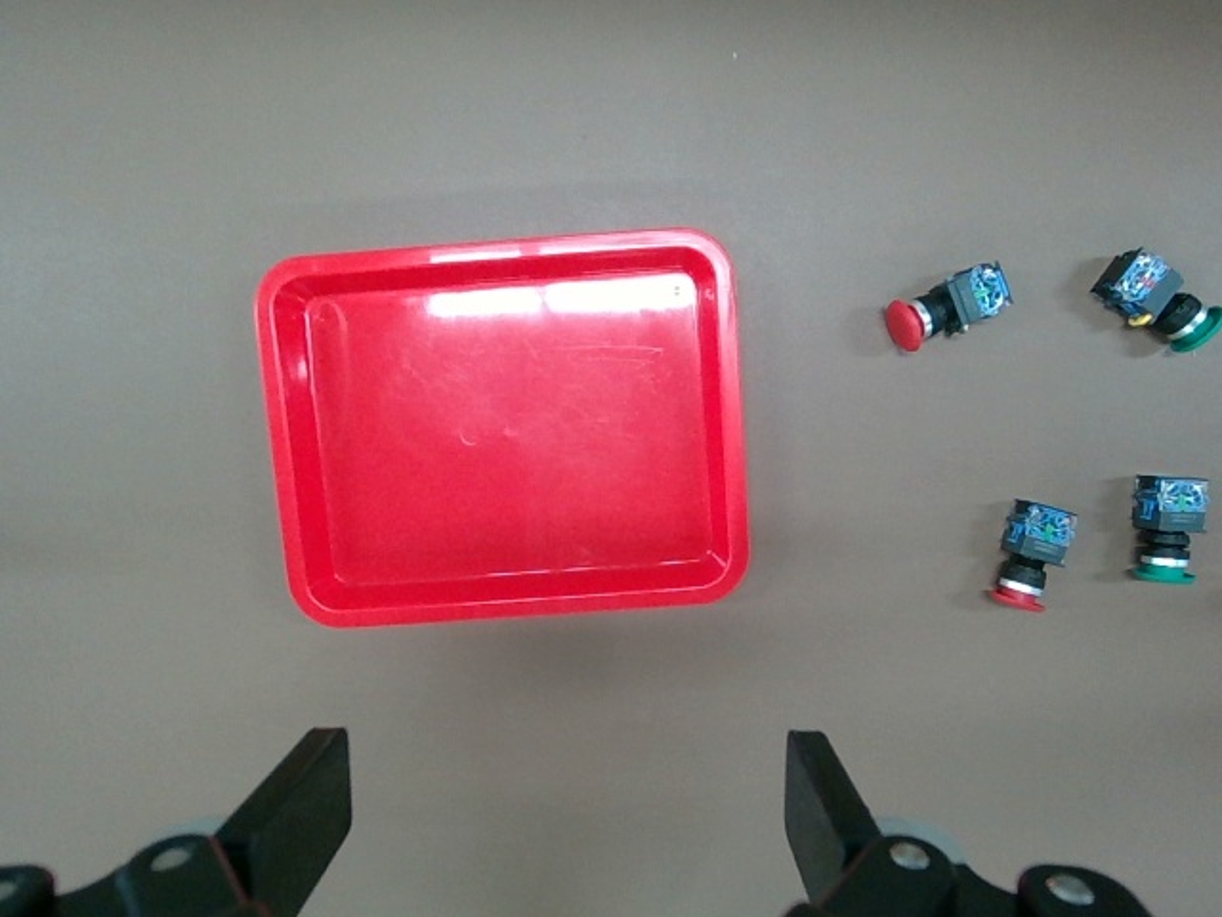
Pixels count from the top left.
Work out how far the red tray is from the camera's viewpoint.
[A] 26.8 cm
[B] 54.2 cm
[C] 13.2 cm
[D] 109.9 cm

B

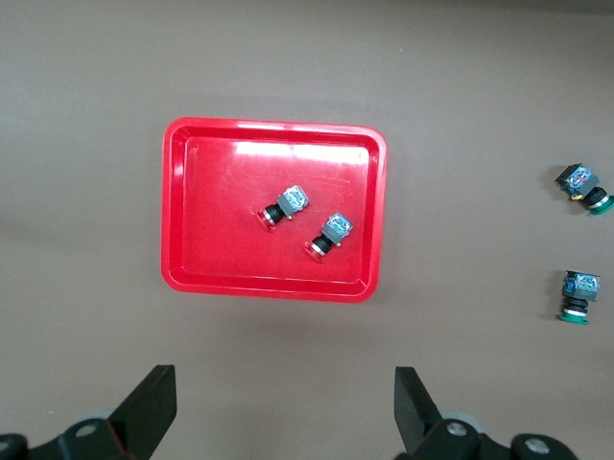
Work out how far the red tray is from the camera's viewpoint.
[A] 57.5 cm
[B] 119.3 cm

A

